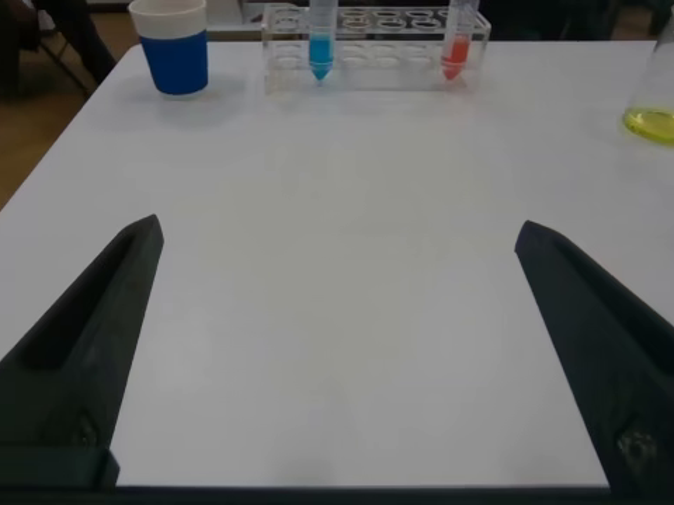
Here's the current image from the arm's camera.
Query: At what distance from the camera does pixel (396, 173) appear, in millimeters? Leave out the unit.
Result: 405
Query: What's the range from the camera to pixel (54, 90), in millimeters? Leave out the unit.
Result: 2067
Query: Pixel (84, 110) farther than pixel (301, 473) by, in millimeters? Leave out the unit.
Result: 239
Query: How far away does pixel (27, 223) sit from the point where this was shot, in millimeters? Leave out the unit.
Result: 330
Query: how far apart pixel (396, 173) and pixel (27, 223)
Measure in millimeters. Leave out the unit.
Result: 304
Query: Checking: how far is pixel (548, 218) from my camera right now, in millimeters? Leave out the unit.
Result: 370
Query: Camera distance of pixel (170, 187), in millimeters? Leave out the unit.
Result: 372
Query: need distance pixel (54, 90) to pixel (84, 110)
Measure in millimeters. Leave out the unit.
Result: 2048
